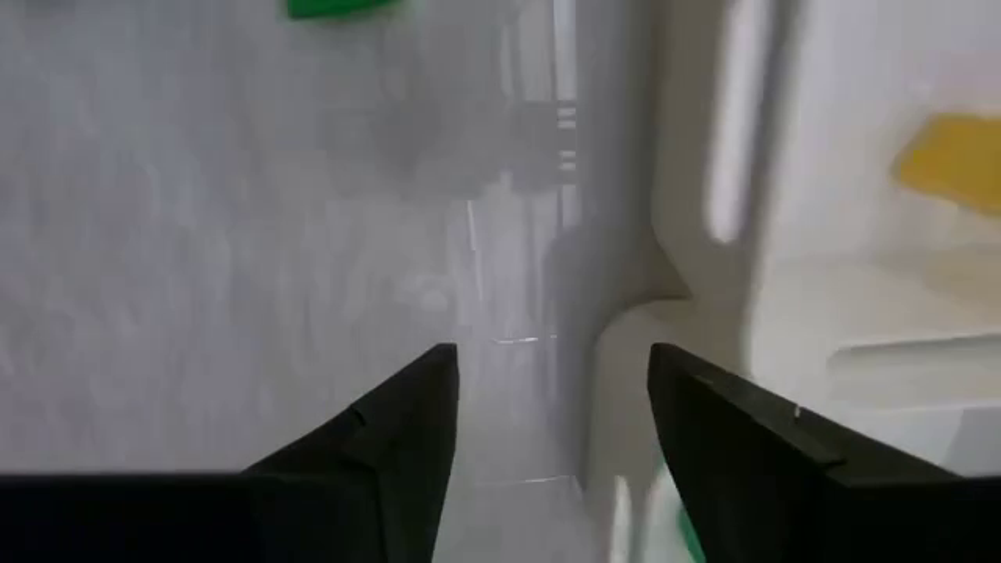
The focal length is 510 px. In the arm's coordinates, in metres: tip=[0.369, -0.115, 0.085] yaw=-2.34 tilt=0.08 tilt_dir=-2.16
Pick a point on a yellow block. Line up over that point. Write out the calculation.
Yellow block: at (953, 155)
Spot straight below the gripper: (510, 254)
Error right in the image ≈ 0.148 m
Error up in the image ≈ 0.038 m
Image right, in the arm's axes = (cos(yaw), sin(yaw)) = (cos(-2.34), sin(-2.34)) = (-0.696, -0.718)
Image up, in the arm's axes = (-sin(yaw), cos(yaw)) = (0.718, -0.696)
Move = error right × image right + error up × image up = 0.148 × (-0.696, -0.718) + 0.038 × (0.718, -0.696) = (-0.076, -0.133) m
New position = tip + move = (0.369, -0.115) + (-0.076, -0.133) = (0.293, -0.248) m
Distance to move = √((-0.076)² + (-0.133)²) = 0.153 m
Lined up already (within 0.02 m)? 0.153 ≥ 0.02, so no
